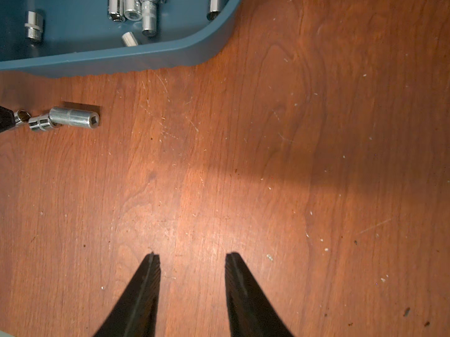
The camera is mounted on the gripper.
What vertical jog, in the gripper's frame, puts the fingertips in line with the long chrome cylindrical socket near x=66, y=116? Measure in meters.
Up: 0.022 m
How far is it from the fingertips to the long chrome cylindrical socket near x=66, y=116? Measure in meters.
Approximately 0.191 m
